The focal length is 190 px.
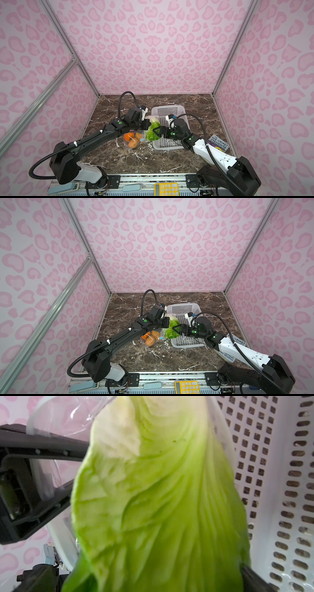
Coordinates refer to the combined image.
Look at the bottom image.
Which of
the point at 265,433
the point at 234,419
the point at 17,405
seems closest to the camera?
the point at 234,419

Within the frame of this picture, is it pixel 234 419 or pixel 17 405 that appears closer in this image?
pixel 234 419

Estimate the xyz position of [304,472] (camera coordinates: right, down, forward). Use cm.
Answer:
(14.0, -2.1, 19.1)

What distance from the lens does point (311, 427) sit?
19.0 centimetres

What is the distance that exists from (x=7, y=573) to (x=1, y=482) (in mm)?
735

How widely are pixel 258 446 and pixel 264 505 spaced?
0.059 meters

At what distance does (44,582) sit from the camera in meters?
0.090

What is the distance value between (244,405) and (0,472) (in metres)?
0.203

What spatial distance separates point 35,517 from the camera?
11.5 cm

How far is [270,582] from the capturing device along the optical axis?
0.671 feet

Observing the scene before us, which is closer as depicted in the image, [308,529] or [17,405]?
[308,529]

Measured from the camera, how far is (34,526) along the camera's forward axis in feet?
0.390

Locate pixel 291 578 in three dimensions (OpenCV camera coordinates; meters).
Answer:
(0.122, 0.070, 0.193)

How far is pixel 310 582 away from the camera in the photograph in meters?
0.184

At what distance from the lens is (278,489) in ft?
0.679

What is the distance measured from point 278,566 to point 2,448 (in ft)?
0.819

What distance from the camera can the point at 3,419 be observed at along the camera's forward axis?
51.5 cm

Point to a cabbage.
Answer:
(150, 504)
